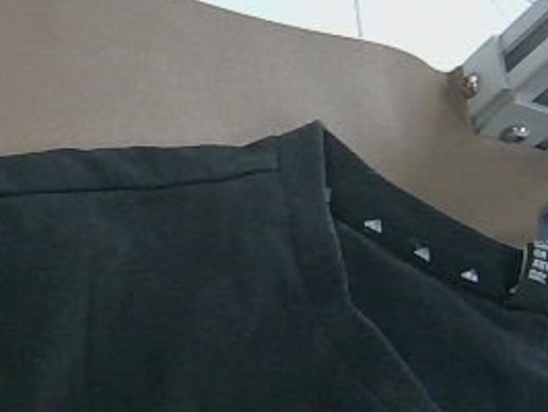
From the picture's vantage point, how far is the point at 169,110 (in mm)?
319

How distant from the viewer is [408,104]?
1.230 feet

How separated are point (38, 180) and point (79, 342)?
5.0 centimetres

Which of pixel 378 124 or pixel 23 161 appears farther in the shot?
pixel 378 124

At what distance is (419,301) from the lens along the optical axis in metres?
0.322

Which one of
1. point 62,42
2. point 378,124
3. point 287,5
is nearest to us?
point 62,42

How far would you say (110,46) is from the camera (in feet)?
1.050

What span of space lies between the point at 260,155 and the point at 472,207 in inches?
3.77

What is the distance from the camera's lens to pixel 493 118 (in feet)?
1.230

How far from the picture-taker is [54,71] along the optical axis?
304 millimetres

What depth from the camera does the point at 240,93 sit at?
0.338 metres

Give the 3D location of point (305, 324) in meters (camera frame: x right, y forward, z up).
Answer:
(0.010, 0.291, -0.036)

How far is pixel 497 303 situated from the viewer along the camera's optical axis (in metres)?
0.345

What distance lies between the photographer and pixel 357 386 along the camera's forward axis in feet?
0.952

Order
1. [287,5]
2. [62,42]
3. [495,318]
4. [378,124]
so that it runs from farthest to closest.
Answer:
[287,5], [378,124], [495,318], [62,42]

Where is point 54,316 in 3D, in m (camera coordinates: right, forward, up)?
(-0.059, 0.253, -0.029)

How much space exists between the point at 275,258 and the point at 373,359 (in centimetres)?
4.4

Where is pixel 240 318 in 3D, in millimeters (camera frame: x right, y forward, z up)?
(-10, 281, -33)

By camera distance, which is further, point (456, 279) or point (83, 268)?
point (456, 279)

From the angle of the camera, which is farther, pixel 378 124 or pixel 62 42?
pixel 378 124

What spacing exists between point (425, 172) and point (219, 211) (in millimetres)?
99

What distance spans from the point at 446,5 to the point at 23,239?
16.43 inches

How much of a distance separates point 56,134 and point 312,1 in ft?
0.962
